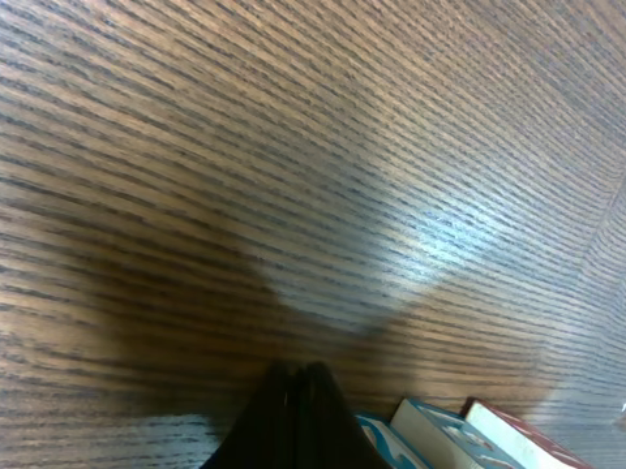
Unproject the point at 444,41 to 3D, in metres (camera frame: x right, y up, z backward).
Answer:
(0.029, 0.043, -0.095)

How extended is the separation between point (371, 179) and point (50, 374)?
0.07 metres

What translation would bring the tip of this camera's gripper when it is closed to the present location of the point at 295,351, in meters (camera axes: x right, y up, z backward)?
(0.000, 0.007, -0.003)

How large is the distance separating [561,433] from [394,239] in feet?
0.49

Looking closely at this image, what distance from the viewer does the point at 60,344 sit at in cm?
7.2

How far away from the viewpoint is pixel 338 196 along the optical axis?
0.09 meters

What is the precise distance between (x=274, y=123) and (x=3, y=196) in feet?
0.15

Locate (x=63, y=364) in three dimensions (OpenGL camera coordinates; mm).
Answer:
(-44, -23, -73)

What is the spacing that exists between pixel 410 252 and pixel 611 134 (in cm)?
8.8

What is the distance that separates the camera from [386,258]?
0.344ft

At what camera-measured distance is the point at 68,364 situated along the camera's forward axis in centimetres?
7.3

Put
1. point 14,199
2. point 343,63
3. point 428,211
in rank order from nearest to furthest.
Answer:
point 14,199 → point 343,63 → point 428,211

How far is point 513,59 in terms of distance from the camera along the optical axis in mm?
108

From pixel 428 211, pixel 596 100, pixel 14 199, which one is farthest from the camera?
pixel 596 100

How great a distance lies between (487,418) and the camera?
137 mm

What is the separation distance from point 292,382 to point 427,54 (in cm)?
8.0

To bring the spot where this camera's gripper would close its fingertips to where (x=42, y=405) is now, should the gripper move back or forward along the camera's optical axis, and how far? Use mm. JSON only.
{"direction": "back", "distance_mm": 22}

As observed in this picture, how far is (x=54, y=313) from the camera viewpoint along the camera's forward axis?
70 millimetres

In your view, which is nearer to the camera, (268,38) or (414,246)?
(268,38)

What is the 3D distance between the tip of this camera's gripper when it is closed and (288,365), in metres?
0.005

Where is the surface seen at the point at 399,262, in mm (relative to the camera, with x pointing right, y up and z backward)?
(22, -7, -107)

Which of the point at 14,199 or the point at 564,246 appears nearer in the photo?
the point at 14,199

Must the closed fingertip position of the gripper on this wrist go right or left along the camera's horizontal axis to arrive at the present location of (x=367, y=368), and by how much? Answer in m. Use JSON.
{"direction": "right", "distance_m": 0.018}

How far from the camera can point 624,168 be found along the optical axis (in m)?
0.15

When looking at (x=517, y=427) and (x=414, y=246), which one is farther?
(x=517, y=427)

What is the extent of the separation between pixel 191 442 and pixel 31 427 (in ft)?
0.10

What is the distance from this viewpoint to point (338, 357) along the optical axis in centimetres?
10.6
